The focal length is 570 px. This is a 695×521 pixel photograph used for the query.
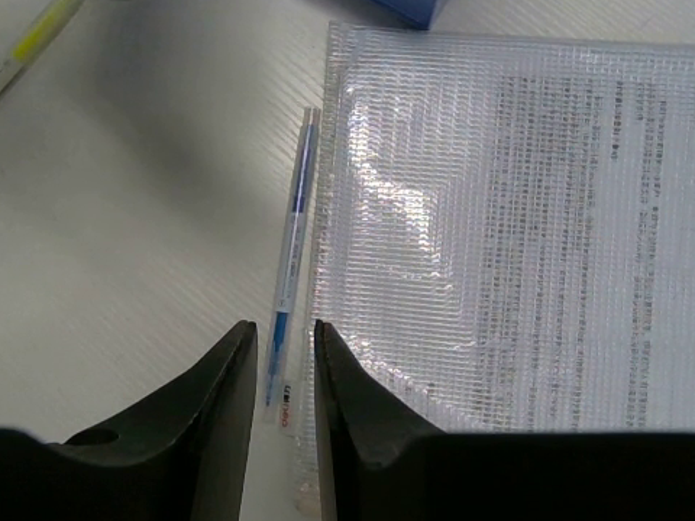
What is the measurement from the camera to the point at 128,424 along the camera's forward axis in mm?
80

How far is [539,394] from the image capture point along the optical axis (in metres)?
0.270

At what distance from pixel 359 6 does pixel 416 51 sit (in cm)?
3.7

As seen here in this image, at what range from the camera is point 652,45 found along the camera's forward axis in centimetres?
28.2

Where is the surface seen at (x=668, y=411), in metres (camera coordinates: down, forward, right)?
(0.070, 0.269, 0.148)

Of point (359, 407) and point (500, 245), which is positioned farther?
point (500, 245)

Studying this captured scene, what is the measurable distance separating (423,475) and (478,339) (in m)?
0.237

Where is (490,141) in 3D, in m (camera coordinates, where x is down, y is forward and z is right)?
(-0.057, 0.279, 0.068)

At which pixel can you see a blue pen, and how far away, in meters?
(287, 265), 0.279 meters

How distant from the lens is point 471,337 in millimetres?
273

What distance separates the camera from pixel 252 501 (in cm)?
27.1

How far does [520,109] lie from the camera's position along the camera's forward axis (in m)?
0.280

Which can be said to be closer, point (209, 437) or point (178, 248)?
point (209, 437)

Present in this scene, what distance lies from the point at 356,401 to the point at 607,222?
21.9 cm

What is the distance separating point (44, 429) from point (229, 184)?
6.16 inches

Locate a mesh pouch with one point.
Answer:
(540, 236)

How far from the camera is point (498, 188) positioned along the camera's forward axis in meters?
0.277

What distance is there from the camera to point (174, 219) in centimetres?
28.2

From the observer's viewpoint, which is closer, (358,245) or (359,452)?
(359,452)
